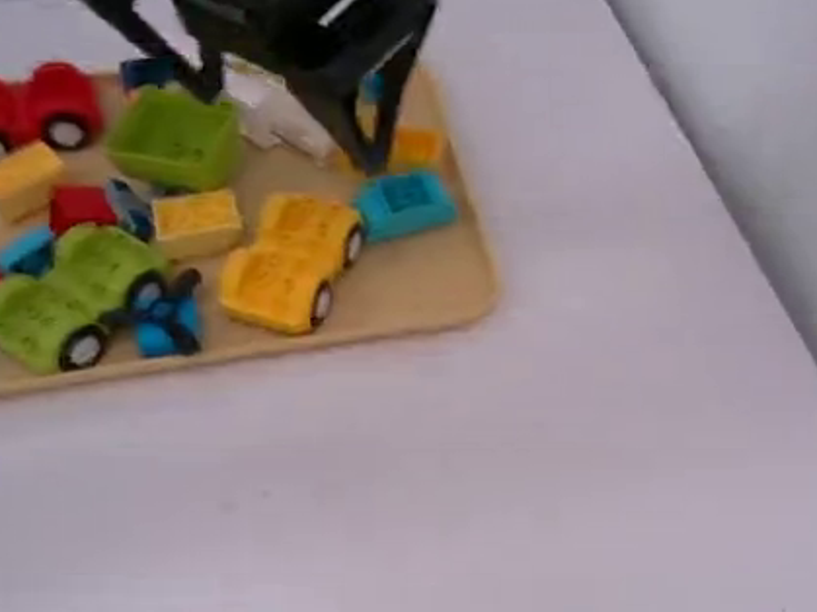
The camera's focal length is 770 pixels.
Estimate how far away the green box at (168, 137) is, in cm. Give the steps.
Actual span ≈ 7.6 cm
Edges: (115, 126), (241, 152)
Apparent span = √((241 - 115)² + (152 - 126)²) = 129 px
Depth = focal length · actual span / apparent span = 770 · 7.6 / 129 = 45.4 cm
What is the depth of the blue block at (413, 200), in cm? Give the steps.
Actual span ≈ 5.6 cm
Edges: (360, 216), (445, 191)
Apparent span = √((445 - 360)² + (216 - 191)²) = 89 px
Depth = focal length · actual span / apparent span = 770 · 5.6 / 89 = 48.4 cm
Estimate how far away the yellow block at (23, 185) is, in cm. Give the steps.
Actual span ≈ 3.8 cm
Edges: (10, 155), (35, 210)
Apparent span = √((35 - 10)² + (210 - 155)²) = 60 px
Depth = focal length · actual span / apparent span = 770 · 3.8 / 60 = 48.8 cm
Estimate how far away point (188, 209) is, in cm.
46.3
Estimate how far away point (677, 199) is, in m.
0.537
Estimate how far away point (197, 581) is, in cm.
36.7
